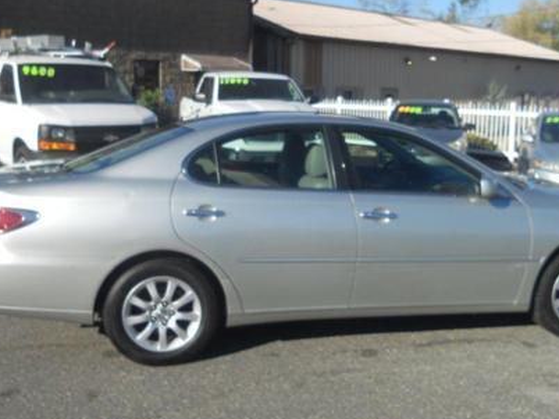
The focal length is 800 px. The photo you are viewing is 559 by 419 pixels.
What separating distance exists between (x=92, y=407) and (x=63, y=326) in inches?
56.3

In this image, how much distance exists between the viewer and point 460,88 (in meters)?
37.0

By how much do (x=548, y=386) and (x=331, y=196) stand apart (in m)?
1.68

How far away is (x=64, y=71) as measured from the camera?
12198mm

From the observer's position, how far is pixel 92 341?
5302 mm

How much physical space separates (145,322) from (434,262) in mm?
1825

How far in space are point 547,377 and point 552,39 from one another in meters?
67.4

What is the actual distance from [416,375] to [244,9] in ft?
74.9

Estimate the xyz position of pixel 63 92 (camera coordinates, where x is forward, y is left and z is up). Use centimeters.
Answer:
(1202, 324, 175)

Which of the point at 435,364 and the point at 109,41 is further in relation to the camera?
the point at 109,41

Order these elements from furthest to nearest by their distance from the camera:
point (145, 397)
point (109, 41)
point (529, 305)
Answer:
point (109, 41), point (529, 305), point (145, 397)

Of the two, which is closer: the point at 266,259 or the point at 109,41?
the point at 266,259

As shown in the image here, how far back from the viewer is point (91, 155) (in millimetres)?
5537

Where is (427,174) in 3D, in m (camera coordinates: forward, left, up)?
(5.24, -0.98, 0.23)

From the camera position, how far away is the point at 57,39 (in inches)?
536

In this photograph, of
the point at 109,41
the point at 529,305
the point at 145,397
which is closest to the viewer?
the point at 145,397

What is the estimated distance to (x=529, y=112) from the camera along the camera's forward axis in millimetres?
17613

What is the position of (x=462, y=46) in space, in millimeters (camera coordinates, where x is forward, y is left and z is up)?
(36870, -8593, 7642)

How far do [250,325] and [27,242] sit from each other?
1.46 metres

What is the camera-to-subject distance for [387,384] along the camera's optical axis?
4.58 meters

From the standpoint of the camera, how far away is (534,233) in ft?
17.0

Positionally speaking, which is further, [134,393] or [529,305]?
[529,305]

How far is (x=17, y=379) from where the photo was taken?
4.68 m
